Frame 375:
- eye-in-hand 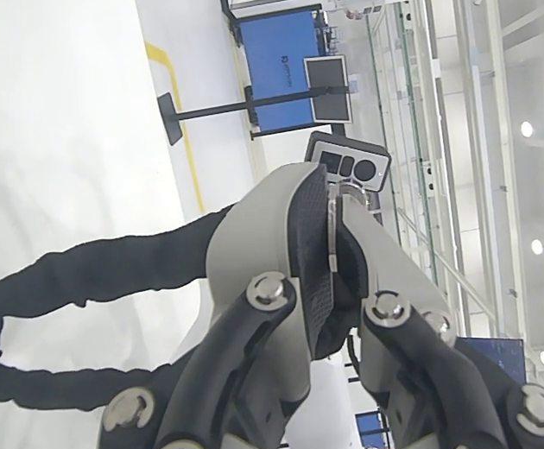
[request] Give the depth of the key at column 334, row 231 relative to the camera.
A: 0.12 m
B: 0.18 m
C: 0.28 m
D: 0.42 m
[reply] A
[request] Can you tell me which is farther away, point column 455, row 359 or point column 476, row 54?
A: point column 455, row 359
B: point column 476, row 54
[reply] B
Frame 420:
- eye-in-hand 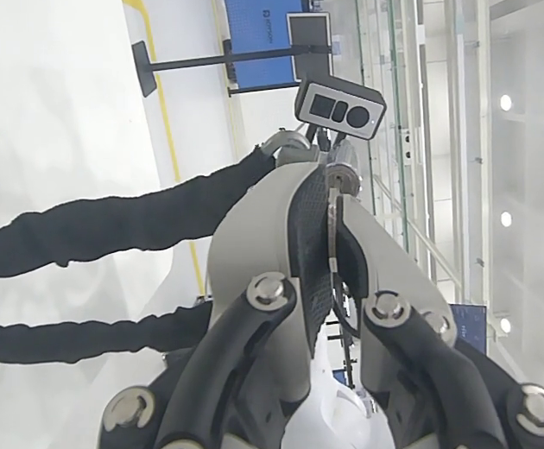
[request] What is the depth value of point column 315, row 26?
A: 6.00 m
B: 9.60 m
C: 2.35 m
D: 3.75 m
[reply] C
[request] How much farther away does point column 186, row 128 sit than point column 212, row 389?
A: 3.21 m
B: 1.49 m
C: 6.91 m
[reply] A
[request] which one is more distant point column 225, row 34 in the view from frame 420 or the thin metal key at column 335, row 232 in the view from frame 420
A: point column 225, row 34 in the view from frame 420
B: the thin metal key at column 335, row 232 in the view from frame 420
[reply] A
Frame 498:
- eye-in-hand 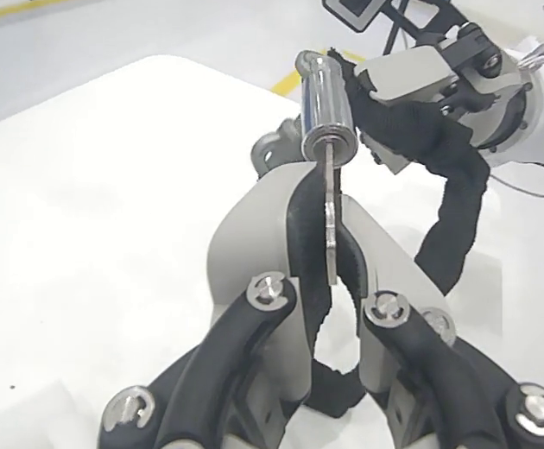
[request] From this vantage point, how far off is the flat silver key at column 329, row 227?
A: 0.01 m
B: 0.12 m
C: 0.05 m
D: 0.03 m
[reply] B
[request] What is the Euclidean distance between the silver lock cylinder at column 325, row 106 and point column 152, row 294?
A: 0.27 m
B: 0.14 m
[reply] A
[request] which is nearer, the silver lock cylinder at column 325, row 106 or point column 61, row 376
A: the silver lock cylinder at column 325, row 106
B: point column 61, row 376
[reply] A
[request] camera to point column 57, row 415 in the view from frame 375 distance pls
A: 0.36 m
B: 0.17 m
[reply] A
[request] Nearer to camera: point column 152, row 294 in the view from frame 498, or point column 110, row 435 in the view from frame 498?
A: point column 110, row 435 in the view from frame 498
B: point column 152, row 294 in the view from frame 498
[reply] A
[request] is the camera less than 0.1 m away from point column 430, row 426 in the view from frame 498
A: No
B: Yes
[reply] B
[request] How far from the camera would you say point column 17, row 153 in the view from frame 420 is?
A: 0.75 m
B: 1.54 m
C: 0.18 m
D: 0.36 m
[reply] D
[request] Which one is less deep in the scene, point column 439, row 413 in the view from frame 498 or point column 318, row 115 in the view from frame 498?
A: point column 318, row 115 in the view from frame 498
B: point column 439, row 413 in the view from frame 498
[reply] B
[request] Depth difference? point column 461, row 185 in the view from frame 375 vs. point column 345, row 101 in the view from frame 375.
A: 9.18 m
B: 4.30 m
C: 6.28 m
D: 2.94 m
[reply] D
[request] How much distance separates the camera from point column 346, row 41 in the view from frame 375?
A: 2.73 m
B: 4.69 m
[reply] B
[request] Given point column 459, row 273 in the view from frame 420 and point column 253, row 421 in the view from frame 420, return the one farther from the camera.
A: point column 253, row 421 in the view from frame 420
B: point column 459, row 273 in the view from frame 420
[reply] B
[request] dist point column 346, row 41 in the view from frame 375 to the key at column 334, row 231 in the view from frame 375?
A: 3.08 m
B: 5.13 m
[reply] B
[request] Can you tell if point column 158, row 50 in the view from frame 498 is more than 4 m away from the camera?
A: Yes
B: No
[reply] B
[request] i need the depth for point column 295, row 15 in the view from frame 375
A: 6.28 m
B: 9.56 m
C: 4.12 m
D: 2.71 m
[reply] C
